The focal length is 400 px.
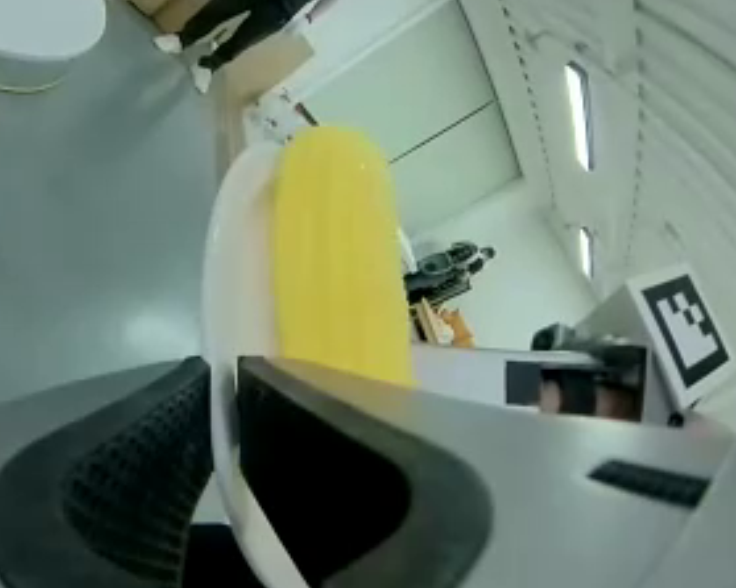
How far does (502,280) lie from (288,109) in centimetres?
402.2

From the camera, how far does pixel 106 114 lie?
1235 millimetres

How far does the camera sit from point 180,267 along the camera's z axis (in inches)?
56.09

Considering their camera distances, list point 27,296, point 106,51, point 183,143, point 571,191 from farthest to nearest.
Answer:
point 571,191
point 183,143
point 106,51
point 27,296

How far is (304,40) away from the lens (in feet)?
10.341

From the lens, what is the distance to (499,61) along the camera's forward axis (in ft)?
14.037

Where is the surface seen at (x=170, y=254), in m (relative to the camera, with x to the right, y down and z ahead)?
(-0.732, -0.122, 1.389)

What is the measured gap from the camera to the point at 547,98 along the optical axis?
4.243 meters

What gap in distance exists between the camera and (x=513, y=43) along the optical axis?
160.82 inches

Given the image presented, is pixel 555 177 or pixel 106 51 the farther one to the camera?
pixel 555 177

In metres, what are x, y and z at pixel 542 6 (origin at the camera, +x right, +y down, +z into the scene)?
(1.659, -2.219, 2.912)

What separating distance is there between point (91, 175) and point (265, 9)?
61.47 inches

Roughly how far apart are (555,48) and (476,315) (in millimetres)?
3971

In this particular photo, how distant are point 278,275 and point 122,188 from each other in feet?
4.672

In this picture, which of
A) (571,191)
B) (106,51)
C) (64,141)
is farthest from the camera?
(571,191)

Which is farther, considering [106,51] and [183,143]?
[183,143]

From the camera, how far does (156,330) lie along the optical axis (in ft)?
3.923

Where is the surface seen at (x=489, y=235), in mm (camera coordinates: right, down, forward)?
(1872, -823, 6432)

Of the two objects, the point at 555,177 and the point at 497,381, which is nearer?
the point at 497,381

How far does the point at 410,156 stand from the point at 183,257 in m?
4.233

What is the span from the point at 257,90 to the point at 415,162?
2.501m

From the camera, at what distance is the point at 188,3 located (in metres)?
1.892

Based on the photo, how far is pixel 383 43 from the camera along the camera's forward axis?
3.698 m
